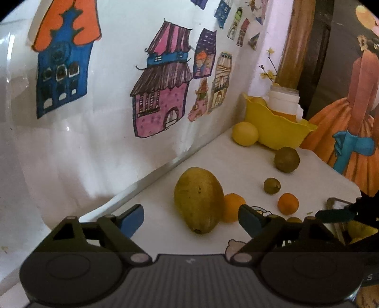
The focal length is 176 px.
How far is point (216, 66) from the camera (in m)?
0.220
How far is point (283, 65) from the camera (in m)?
0.423
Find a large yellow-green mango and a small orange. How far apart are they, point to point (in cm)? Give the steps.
Large yellow-green mango: at (198, 199), depth ≈ 16.1 cm
Small orange: at (230, 207), depth ≈ 18.8 cm
Difference across the image ≈ 4.0 cm
Depth difference = 18.8 - 16.1 = 2.7 cm
Straight-line distance = sqrt(difference across the image^2 + depth difference^2) = sqrt(4.0^2 + 2.7^2) = 4.8 cm
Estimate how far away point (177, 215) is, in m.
0.190
